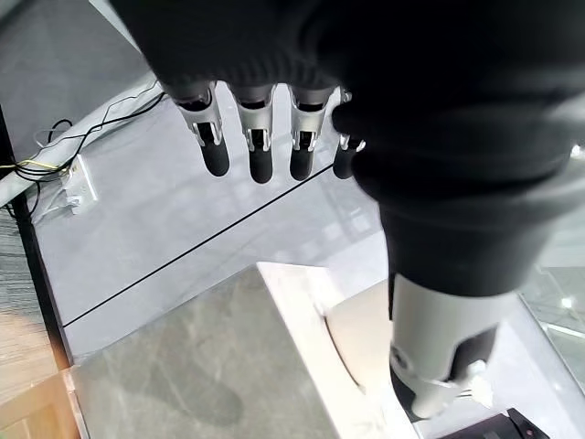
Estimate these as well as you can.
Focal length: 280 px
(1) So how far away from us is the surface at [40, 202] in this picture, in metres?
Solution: ~0.777 m.
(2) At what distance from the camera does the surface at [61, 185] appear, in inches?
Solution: ~30.4 in.
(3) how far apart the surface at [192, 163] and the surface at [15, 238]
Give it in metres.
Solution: ~0.529 m.
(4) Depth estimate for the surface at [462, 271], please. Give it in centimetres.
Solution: ~6.4 cm.
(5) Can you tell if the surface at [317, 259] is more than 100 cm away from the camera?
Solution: No.
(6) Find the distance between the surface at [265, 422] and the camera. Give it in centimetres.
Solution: ~17.0 cm.
